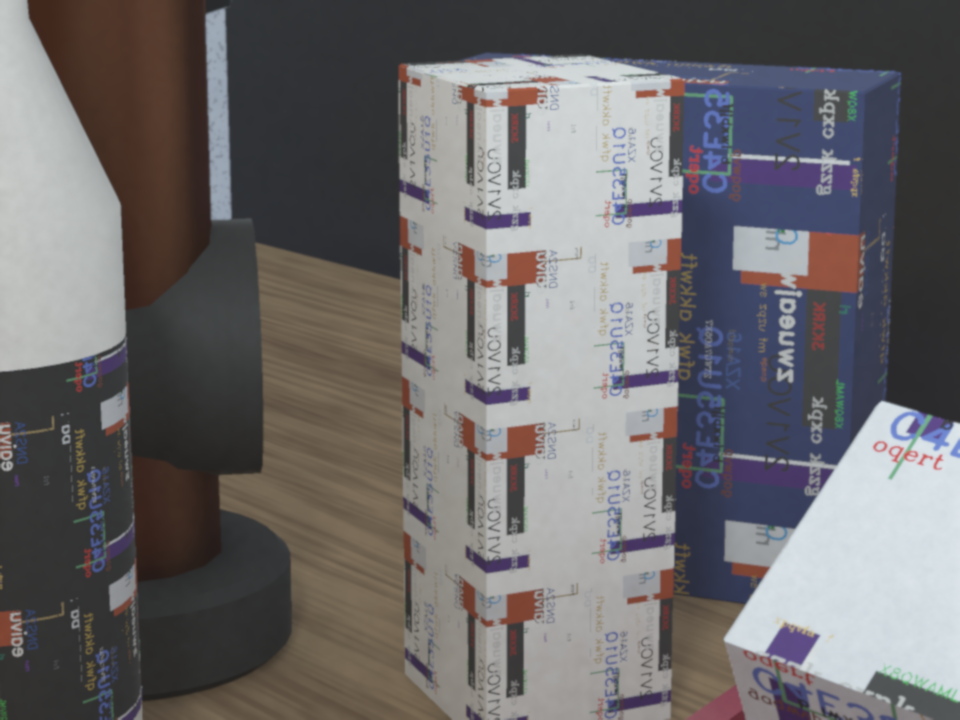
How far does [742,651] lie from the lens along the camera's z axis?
386mm

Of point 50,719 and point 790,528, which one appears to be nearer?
point 50,719

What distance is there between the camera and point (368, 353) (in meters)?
1.19

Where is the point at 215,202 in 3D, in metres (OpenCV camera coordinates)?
(-0.427, -0.254, 3.522)

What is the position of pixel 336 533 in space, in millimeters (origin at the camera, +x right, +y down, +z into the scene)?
(-59, 71, 899)

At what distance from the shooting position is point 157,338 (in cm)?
71.6

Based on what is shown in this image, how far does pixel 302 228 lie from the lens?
1608 mm

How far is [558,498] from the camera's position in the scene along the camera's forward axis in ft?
2.23

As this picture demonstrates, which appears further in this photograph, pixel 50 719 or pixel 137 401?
pixel 137 401

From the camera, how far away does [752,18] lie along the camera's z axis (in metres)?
1.24

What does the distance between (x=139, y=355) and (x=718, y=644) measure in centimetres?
23.2

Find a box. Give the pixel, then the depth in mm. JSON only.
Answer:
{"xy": [540, 384], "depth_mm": 667}

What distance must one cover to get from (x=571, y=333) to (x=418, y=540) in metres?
0.10

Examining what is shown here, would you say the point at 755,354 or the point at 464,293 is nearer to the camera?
the point at 464,293

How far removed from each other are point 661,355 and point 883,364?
17.9cm

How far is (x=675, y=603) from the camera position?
82.1cm

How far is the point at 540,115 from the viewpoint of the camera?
0.65 metres

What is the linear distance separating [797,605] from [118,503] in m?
0.26
